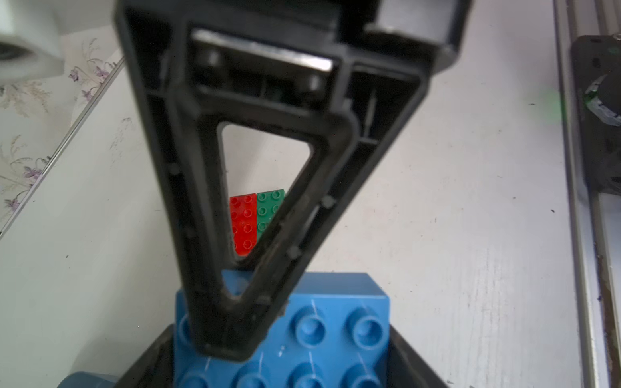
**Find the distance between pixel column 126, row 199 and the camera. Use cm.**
36.8

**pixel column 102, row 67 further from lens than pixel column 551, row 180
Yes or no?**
Yes.

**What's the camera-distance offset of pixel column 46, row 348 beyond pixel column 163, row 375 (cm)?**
21.9

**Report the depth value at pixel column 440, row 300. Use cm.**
27.4

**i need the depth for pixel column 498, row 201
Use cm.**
30.6

